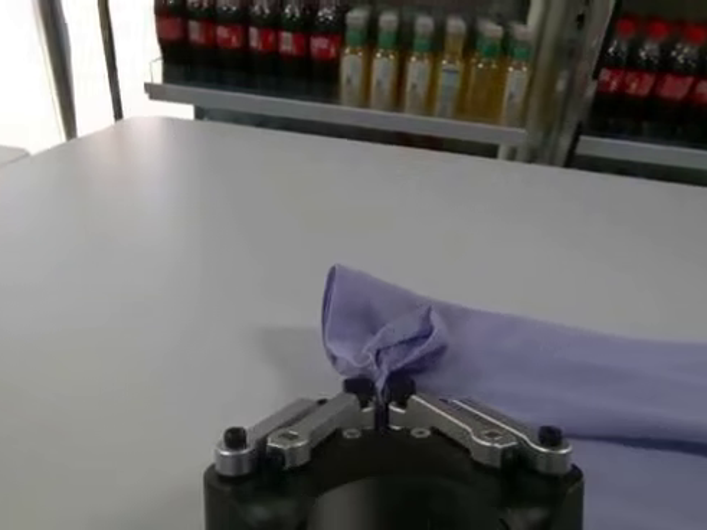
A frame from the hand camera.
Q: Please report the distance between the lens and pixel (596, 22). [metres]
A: Roughly 0.872 metres.
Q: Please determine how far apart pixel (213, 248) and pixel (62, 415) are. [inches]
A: Straight line: 5.6 inches.
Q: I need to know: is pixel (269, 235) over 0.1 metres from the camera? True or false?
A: True.
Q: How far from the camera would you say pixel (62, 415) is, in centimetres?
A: I'd say 19.2 centimetres.
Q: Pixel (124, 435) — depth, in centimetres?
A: Close to 18.8 centimetres.
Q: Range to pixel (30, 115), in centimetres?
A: About 182.4 centimetres from the camera.
